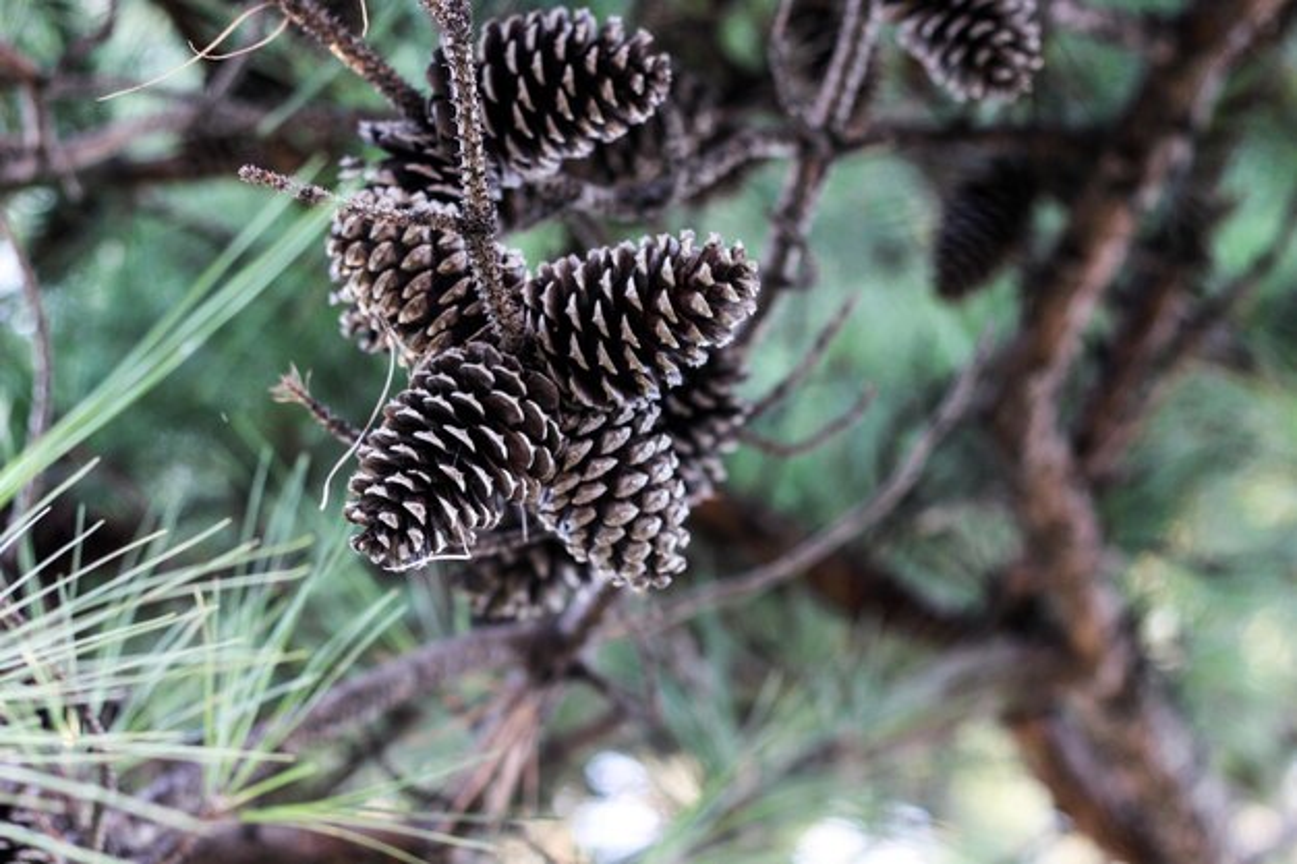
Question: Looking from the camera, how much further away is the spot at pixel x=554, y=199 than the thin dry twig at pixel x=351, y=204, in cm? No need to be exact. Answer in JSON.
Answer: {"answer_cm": 12}

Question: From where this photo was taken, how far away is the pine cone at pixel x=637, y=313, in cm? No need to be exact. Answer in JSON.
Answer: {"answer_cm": 62}

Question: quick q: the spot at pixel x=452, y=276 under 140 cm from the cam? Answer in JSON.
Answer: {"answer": true}

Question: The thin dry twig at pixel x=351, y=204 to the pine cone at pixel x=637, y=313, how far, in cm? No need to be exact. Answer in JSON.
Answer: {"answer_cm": 10}

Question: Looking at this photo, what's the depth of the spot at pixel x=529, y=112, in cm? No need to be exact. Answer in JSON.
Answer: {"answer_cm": 67}

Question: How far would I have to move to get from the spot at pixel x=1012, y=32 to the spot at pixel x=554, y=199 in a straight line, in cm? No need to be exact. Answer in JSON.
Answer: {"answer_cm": 22}

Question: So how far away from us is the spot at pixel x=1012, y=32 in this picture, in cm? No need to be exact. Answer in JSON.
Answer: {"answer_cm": 82}

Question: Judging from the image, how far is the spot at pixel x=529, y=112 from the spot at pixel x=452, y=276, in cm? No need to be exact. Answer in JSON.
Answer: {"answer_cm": 6}

